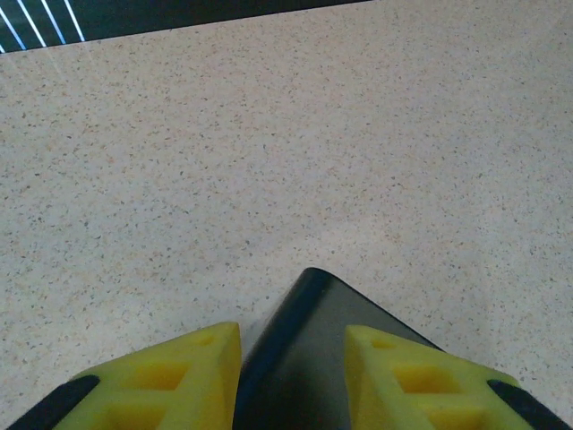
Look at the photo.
### From where this photo was taken, how far away is pixel (531, 343)? Measure in metres.
0.32 m.

### Find the distance between pixel (501, 196) and pixel (555, 56). Measure in metres.
0.28 m.

### Which is the more faraway one, pixel (501, 196) or pixel (230, 209)?
Pixel (501, 196).

### What's the distance from my viewpoint to pixel (525, 227)? Measure in metres.
0.37 m.

### Q: distance between pixel (526, 262) and pixel (53, 369)? Measure in metres.
0.44 m.

### I want to know how far pixel (525, 227) is from pixel (230, 209). Measure in metres.
0.32 m.

### Is pixel (555, 56) at a shallower depth than pixel (53, 369)?
No.

### quick q: pixel (526, 262) under 0.5 m from the cam?
Yes.

